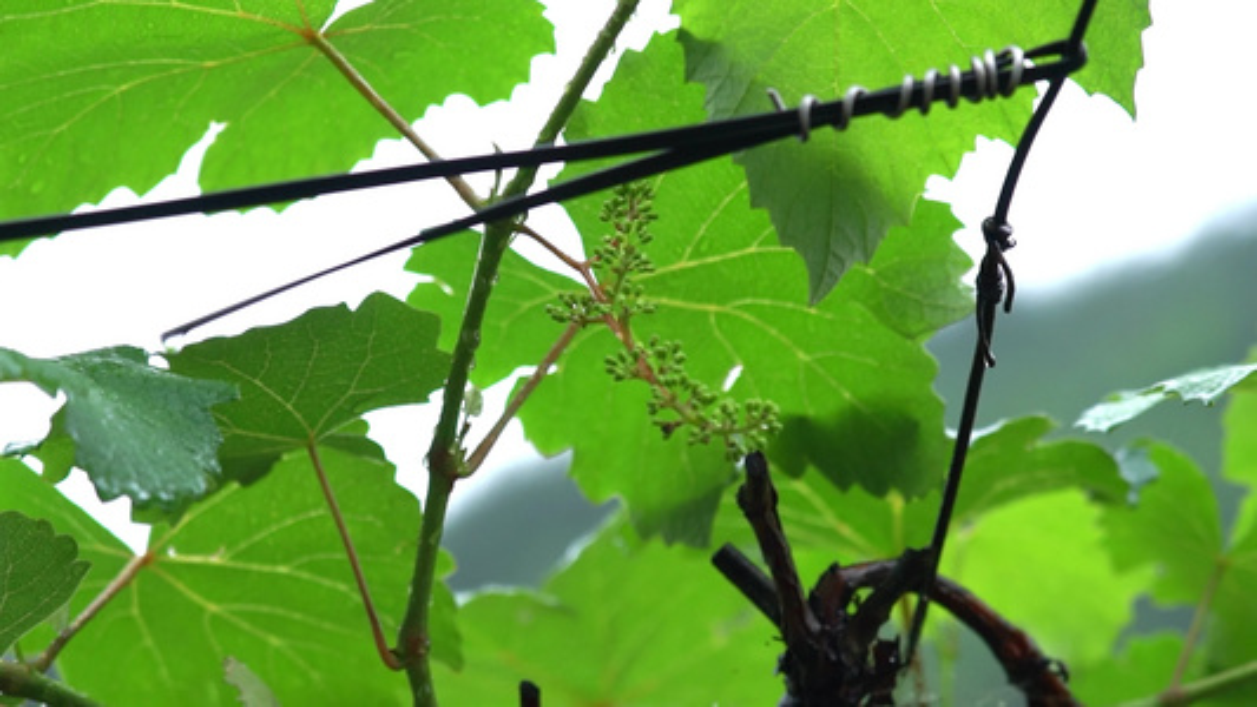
The vine stem at (352, 559) appears at a camera distance of 526 mm.
From the viewpoint of this photo, the spot at (397, 88) is 581 mm away.
The distance between the lens and the green grape leaf at (722, 333) is 575 mm.
